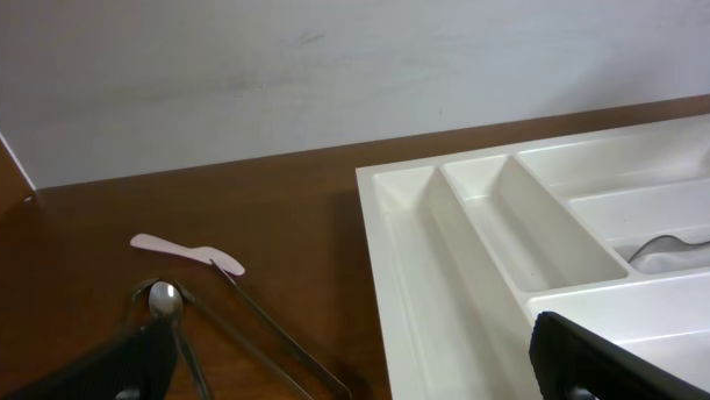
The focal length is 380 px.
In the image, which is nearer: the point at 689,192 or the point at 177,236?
the point at 689,192

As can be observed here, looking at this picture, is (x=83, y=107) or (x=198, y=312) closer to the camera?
(x=198, y=312)

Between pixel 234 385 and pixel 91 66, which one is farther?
pixel 91 66

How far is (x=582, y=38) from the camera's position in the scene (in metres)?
0.56

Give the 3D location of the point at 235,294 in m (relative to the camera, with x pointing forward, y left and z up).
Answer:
(0.363, 0.115, -0.091)

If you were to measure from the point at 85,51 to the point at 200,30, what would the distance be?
17.5 centimetres

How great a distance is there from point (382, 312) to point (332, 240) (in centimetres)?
16.7

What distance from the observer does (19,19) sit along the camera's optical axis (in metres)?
0.53

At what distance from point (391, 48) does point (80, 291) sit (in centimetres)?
49.7

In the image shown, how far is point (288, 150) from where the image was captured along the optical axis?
0.63 meters

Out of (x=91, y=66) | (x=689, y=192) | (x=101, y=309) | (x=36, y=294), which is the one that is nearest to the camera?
(x=689, y=192)

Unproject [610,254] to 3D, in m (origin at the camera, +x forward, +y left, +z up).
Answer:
(0.274, -0.187, -0.040)

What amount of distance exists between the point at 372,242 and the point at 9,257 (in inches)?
18.95

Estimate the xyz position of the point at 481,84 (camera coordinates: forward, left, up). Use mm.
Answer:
(585, -197, 180)

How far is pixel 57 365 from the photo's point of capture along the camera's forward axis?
1.046ft

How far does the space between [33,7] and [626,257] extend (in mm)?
779

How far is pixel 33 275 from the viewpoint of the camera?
0.44m

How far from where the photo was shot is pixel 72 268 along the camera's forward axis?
437mm

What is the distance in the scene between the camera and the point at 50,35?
1.754 ft

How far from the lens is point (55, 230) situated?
0.52m

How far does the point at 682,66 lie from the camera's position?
57.8 cm

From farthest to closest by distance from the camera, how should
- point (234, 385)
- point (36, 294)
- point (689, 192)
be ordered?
point (36, 294) → point (689, 192) → point (234, 385)

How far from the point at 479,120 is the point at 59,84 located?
652 millimetres
